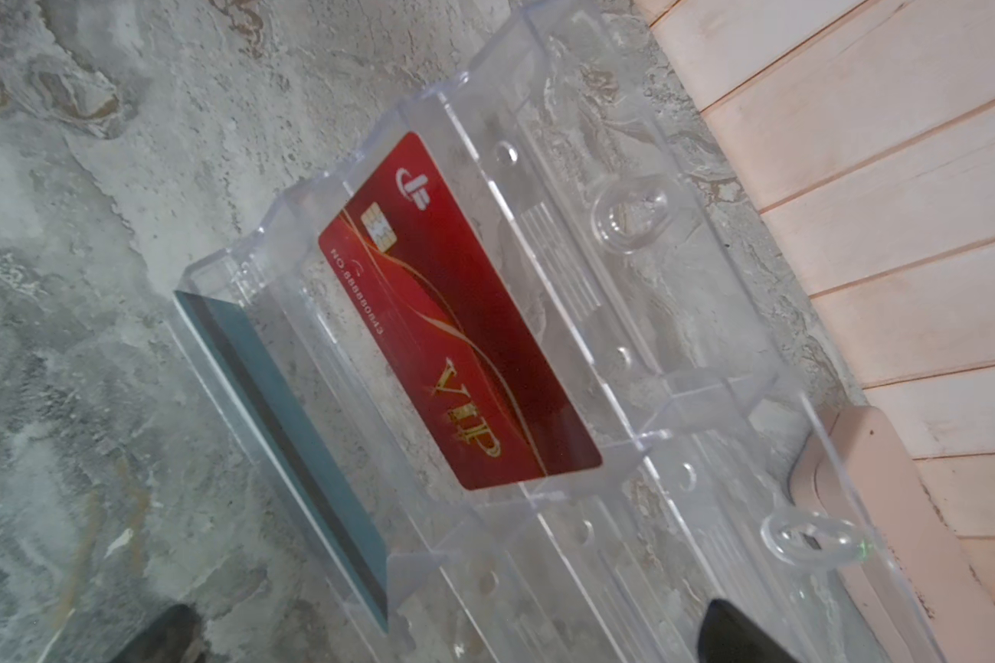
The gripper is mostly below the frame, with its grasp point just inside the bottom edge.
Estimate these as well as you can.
- Is the fingertip distance to the red VIP card at x=404, y=253 shorter than 5 cm?
= Nope
